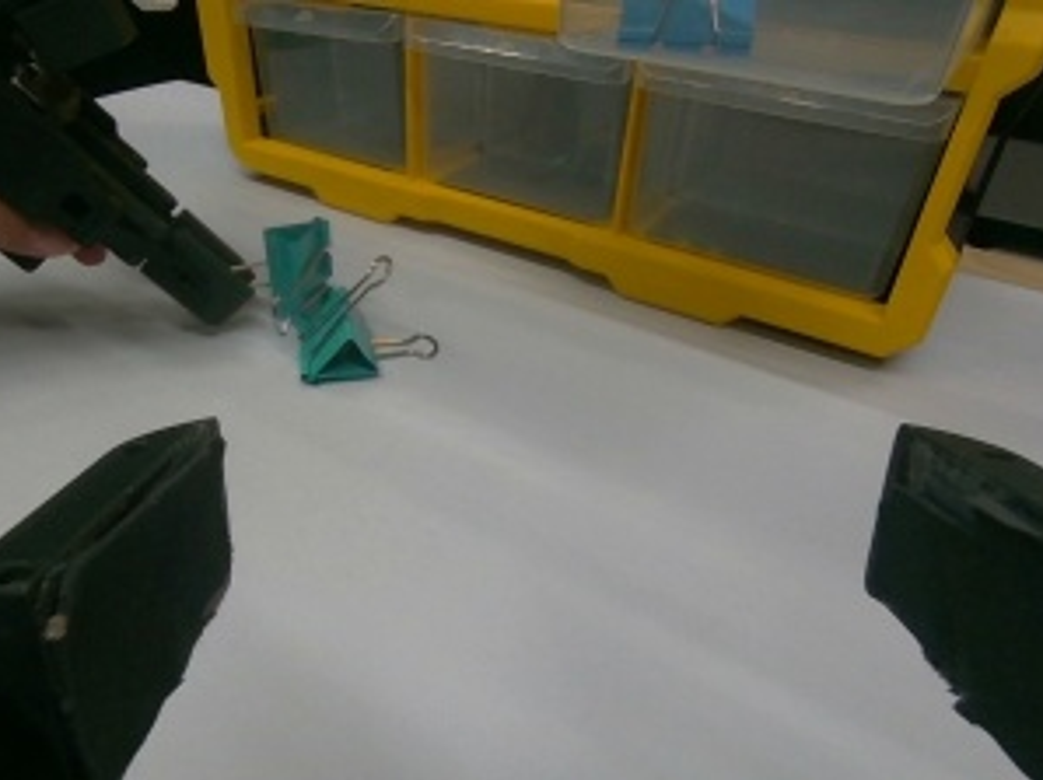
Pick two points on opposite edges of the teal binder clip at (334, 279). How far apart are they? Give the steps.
Real size ~ 6.9 cm
Opposite edges: (308, 220), (377, 377)
Size in the image = sqrt((377 - 308)**2 + (377 - 220)**2) = 171 px
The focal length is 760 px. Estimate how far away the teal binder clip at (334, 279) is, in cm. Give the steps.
Depth = focal length * real size / size in the image = 760 * 6.9 / 171 = 30.7 cm
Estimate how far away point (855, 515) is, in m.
0.244
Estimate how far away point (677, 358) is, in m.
0.318
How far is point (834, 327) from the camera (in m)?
0.311
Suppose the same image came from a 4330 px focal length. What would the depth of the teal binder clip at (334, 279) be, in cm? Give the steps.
Depth = focal length * real size / size in the image = 4330 * 6.9 / 171 = 174.7 cm
